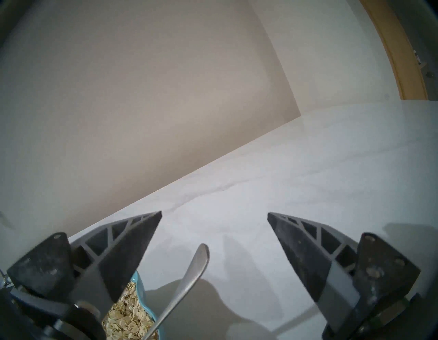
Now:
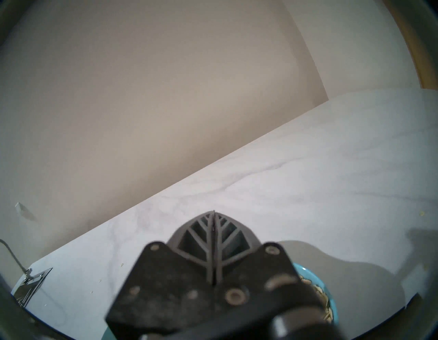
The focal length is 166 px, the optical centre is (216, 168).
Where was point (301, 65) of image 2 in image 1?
[272, 82]
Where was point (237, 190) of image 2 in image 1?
[182, 213]
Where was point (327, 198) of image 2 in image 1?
[251, 229]
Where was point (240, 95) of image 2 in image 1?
[209, 111]
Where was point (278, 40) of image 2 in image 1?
[249, 57]
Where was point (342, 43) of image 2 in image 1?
[312, 58]
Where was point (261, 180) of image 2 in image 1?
[206, 202]
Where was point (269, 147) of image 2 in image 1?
[228, 166]
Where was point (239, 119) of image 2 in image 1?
[209, 135]
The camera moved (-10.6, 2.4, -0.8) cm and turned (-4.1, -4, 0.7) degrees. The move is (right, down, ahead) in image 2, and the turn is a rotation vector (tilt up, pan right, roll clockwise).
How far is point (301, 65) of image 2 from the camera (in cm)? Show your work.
Same point in image 1: (272, 82)
Lens distortion: too large to triangulate
Estimated depth ≈ 84.8 cm
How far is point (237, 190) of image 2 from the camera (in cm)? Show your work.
Same point in image 1: (182, 213)
Lens distortion: small
With the camera's turn undone = (182, 213) rotated by (4.1, 4, -0.7) degrees = (195, 200)
Parallax in x = 195 − 237 = -42 px
Pixels from centre = 195 − 216 = -21 px
Depth = (focal length × move right − pixels from centre × move ahead) ÷ parallax = (166 × (-10.6) − (-21) × (-0.8)) ÷ (-42) = (-1759.6 − 16.8) ÷ (-42) = -1776.4 ÷ (-42) = 42.3 cm
